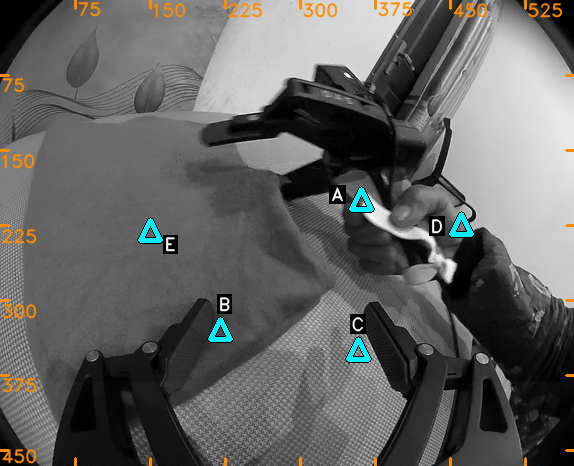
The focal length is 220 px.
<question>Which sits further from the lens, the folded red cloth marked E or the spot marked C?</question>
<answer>That would be the spot marked C.</answer>
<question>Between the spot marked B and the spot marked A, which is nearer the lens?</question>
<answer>The spot marked B is nearer.</answer>
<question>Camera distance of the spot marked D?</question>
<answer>Around 15.1 centimeters.</answer>
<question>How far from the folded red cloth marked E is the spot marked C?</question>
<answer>I get 17.4 centimeters.</answer>
